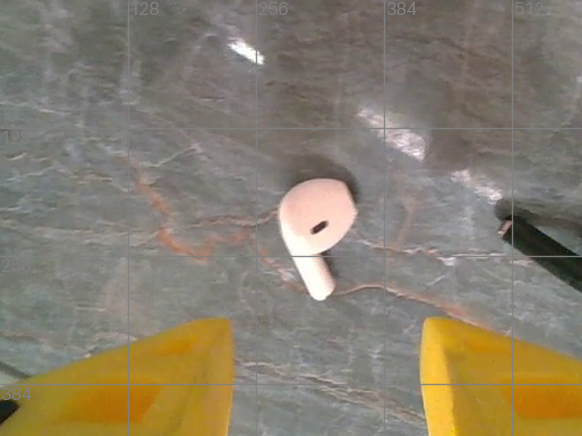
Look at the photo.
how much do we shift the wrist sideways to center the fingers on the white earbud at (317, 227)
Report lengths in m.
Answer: Left 0.002 m
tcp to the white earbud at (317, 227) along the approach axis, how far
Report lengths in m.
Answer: 0.023 m
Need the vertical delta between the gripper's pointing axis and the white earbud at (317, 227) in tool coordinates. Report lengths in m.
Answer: Up 0.008 m
